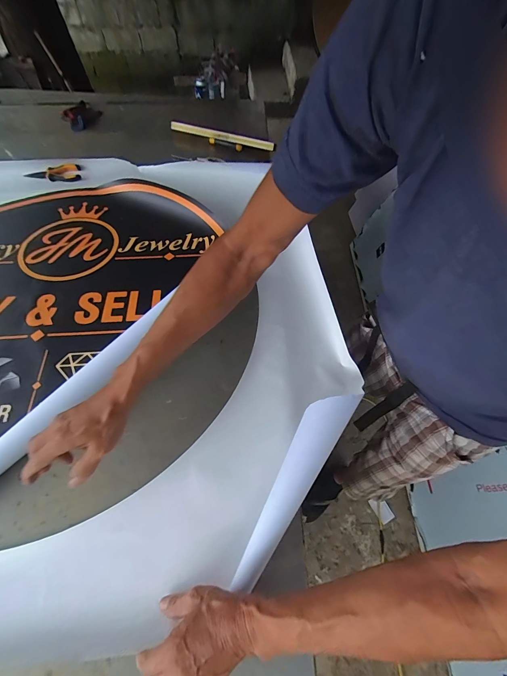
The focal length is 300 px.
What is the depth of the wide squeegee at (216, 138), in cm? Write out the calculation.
Edge pixels: (170, 127), (274, 149)
Real size across the view ≈ 38.0 cm
Size in pixels = √((274 - 170)² + (149 - 127)²) = 106 px
Depth = focal length · real size / size in pixels = 300 · 38.0 / 106 = 107.5 cm
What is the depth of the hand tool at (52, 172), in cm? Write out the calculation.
Edge pixels: (24, 175), (81, 175)
Real size across the view ≈ 17.7 cm
Size in pixels = 81 - 24 = 57 px
Depth = focal length · real size / size in pixels = 300 · 17.7 / 57 = 93.2 cm
